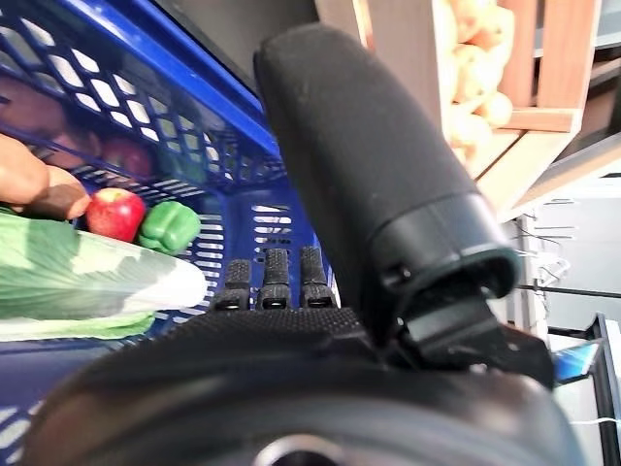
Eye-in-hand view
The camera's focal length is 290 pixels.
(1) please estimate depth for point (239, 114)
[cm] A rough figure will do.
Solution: Approx. 27cm.
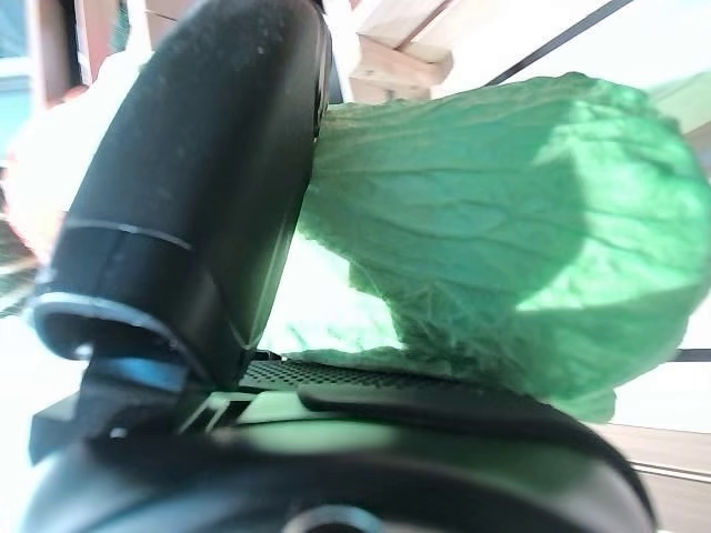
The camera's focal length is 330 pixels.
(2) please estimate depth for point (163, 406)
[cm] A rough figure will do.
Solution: Approx. 5cm.
